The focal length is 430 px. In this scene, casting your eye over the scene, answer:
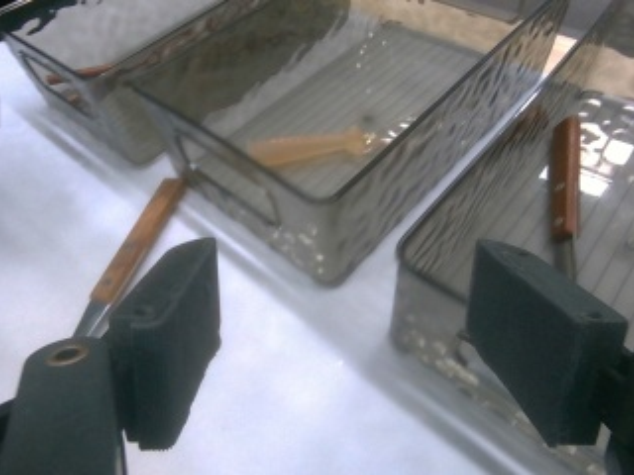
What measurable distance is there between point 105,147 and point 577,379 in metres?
0.347

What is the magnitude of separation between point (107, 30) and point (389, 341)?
36.9 cm

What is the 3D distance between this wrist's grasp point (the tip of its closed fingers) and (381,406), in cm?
12.2

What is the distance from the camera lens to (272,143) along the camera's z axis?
29.0 centimetres

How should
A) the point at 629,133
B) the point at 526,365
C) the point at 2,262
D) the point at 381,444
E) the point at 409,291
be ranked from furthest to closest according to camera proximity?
the point at 629,133 > the point at 2,262 > the point at 381,444 > the point at 409,291 > the point at 526,365

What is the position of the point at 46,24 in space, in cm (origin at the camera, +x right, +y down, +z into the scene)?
(-22.1, -17.4, 34.3)

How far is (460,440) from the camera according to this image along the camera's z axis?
0.195 m

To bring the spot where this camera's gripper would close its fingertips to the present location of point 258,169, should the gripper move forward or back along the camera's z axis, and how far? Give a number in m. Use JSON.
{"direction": "forward", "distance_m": 0.086}

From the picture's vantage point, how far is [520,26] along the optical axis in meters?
0.249

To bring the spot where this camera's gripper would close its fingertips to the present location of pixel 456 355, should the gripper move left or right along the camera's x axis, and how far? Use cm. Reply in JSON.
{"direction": "right", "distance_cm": 5.3}

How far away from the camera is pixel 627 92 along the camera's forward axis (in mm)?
312

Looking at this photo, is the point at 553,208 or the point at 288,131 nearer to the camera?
the point at 553,208

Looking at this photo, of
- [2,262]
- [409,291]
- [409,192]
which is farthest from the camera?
[2,262]

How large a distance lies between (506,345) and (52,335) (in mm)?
245

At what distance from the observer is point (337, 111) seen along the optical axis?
33.4 cm

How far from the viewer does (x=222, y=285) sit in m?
0.251

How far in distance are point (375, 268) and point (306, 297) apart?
0.044m

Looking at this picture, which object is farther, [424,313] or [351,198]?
[351,198]

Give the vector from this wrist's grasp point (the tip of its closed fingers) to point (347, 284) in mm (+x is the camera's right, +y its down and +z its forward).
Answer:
(12, 20, 134)

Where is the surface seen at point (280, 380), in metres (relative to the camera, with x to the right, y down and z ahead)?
(-0.019, 0.072, 0.216)

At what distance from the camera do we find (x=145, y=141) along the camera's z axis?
30.3cm

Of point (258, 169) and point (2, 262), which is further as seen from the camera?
point (2, 262)

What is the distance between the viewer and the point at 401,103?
33.3 cm

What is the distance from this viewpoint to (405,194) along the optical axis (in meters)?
0.247

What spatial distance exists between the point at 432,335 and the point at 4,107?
0.407 metres

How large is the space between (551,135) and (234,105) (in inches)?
8.82

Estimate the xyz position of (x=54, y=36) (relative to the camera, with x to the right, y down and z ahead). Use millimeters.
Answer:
(-220, -169, 352)
